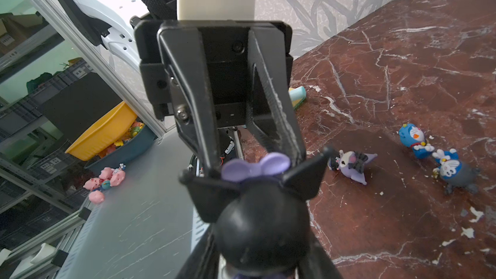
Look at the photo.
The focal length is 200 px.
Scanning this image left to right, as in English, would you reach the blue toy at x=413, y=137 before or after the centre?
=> after
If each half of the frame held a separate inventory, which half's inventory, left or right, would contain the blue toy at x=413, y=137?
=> right
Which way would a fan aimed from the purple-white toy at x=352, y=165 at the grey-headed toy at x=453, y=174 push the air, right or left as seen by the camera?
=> right
